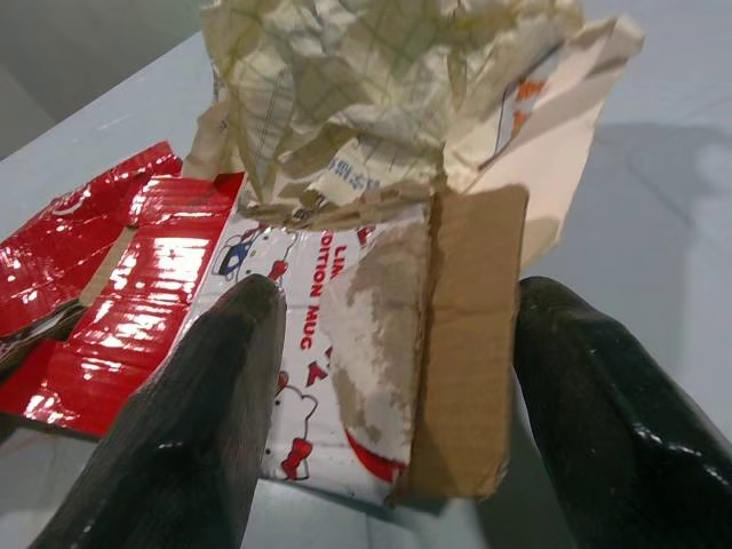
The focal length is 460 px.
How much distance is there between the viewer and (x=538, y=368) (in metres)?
0.09

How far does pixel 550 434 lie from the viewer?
84mm

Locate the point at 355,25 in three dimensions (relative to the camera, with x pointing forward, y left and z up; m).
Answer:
(0.151, 0.003, 0.079)

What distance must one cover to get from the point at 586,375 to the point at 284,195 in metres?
0.14

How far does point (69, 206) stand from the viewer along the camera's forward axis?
0.23m

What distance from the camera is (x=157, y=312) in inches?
6.64

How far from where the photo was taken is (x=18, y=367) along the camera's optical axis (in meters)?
0.17

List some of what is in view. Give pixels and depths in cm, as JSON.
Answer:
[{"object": "paper ball", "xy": [367, 93], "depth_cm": 16.5}]

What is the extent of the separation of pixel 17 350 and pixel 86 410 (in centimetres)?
4.5

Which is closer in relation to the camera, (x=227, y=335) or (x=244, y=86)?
(x=227, y=335)

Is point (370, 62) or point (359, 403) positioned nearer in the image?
point (359, 403)

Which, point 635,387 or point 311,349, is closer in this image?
point 635,387

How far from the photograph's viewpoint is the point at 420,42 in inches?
6.17

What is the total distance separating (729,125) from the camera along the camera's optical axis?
16.8 centimetres

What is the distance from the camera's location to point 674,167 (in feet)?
0.53

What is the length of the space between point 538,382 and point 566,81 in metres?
0.11

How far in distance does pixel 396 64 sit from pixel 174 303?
0.12m

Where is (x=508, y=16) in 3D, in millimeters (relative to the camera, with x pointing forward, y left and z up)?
(150, -47, 82)
